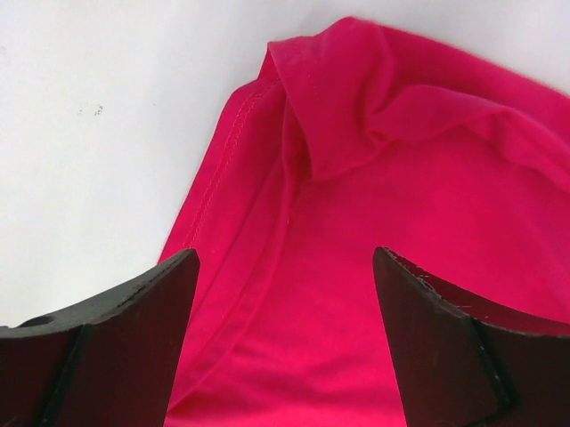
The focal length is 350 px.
How far is the spot at <232, 38> from me, looking through this camera in m?
=> Estimated at 0.204 meters.
How far off is the spot at <220, 358> from whoever took this picture in m?
=> Approximately 0.219 meters.
dist the spot at <227, 363> to the spot at <297, 371> in m?
=> Looks like 0.047 meters.
Looking at this photo, what's the depth of the spot at <150, 97> in m?
=> It's 0.221 meters away.
Camera-to-spot at <271, 34> range in m?
=> 0.199 meters or so.
For this image, determine the depth of the spot at <280, 382>. I need it in m.
=> Maybe 0.212 meters.
